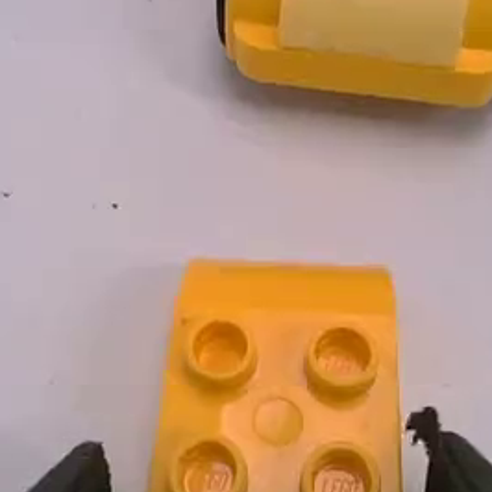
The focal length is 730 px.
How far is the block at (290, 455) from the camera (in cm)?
8.4
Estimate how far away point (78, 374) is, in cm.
12.0
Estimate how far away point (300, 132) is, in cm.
14.8
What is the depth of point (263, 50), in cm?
13.5
